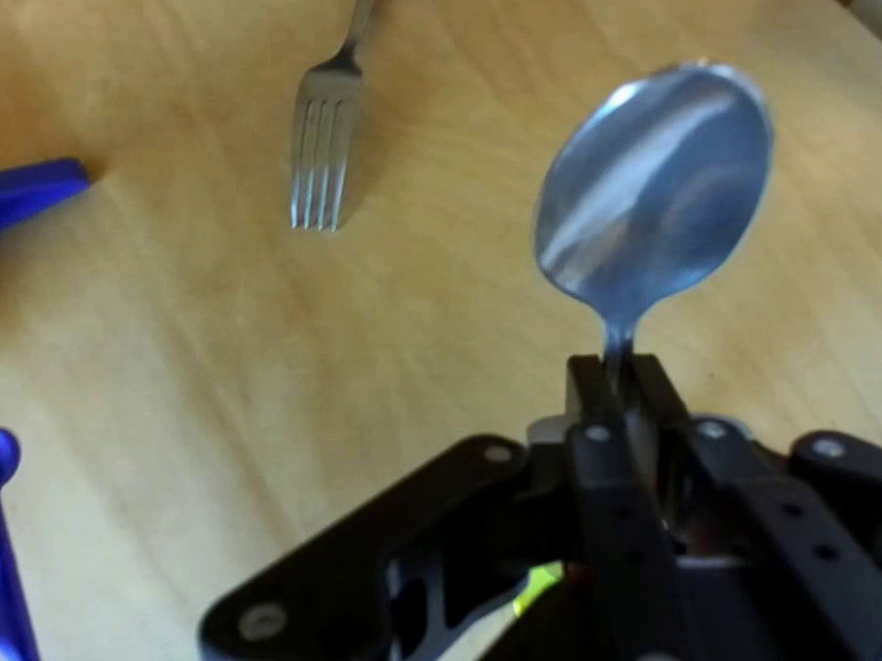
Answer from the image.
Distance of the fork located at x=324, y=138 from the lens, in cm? 31.0 centimeters.
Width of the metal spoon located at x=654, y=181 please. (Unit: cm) 5.4 centimeters.
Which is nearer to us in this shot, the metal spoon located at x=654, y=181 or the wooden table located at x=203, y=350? The metal spoon.
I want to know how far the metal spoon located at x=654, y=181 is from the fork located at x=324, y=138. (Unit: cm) 20.7 centimeters.
